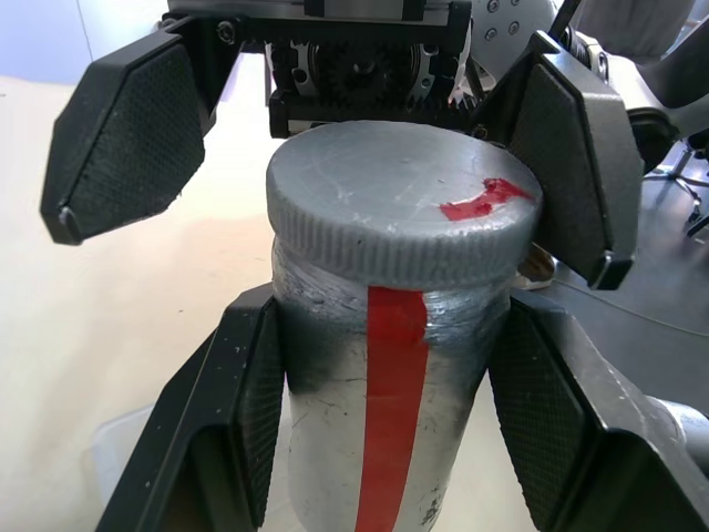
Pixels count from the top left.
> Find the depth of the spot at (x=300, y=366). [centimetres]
Depth: 8.1 cm.
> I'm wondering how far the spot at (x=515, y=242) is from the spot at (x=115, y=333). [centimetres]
approx 25.6 cm
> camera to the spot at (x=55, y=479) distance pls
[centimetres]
The spot at (x=55, y=479) sits about 18.4 cm away.
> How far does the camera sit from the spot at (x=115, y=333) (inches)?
Depth: 10.1 in.
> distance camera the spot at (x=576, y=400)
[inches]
About 2.4 in from the camera.
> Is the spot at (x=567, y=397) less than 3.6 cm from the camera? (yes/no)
no
